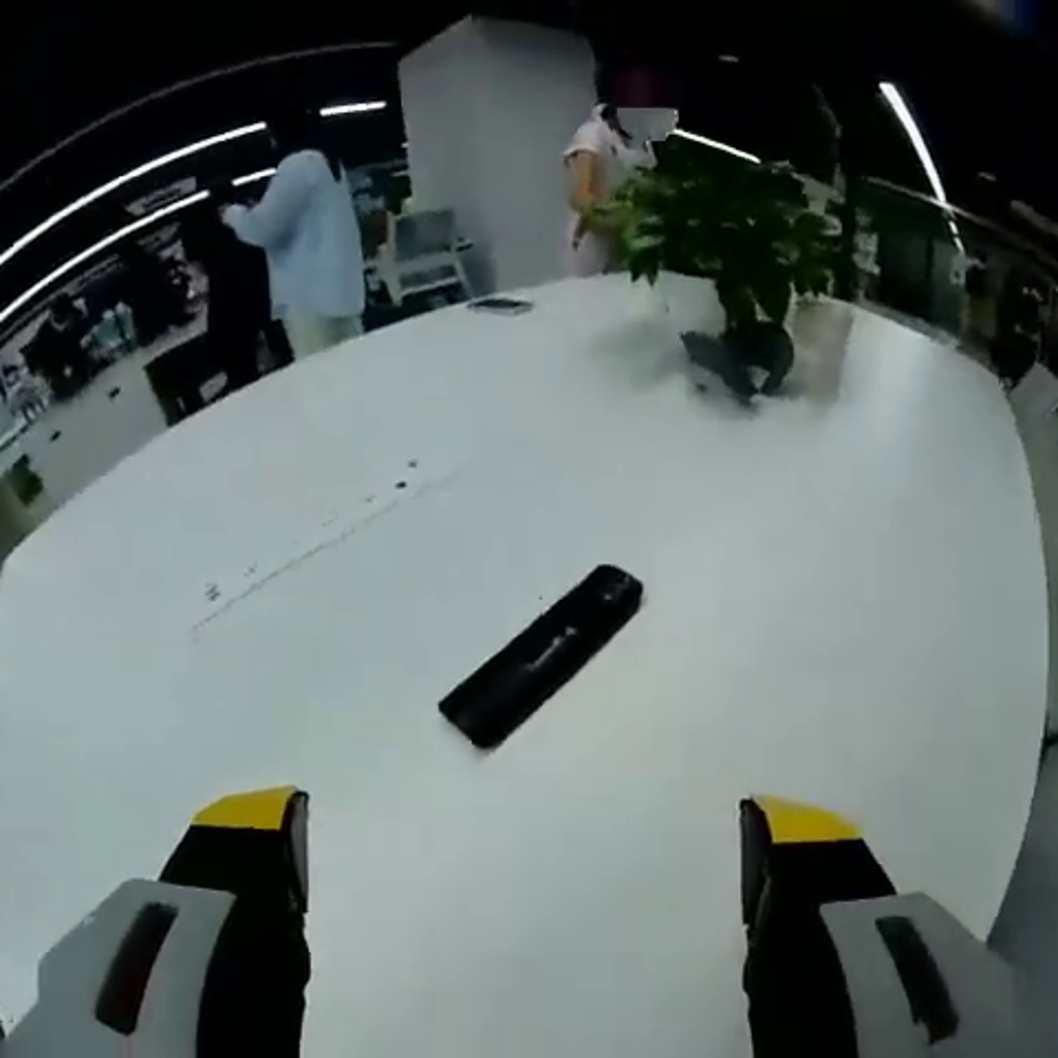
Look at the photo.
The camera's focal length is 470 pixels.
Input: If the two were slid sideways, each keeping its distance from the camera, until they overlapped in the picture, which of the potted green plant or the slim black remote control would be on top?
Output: the slim black remote control
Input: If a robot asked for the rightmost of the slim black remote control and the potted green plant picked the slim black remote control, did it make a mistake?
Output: yes
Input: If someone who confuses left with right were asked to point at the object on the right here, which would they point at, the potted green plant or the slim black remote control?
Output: the slim black remote control
